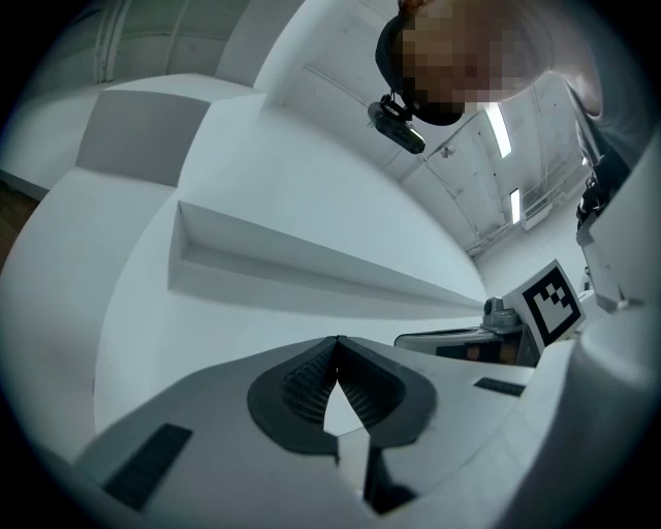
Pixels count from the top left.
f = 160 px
Q1. What's the depth of the long ledge located at (x=310, y=258) in this frame, in meters?
A1. Approx. 0.464 m

Q2. In terms of distance from the camera, by what margin does point (x=241, y=257) exceed point (x=438, y=351), in meters?
A2. Approx. 0.308 m

Q3. Find the distance between point (x=308, y=152) and the camera. (Unit: meters)
A3. Approx. 0.705 m

Q4. How far is point (x=336, y=120) from where the picture was taken, in meters?
A4. Approx. 1.246 m

Q5. distance from camera to point (x=210, y=359), in meters?
A5. Approx. 0.265 m

Q6. How far off is point (x=258, y=208) from the long ledge located at (x=310, y=258), in meters?
A6. Approx. 0.202 m

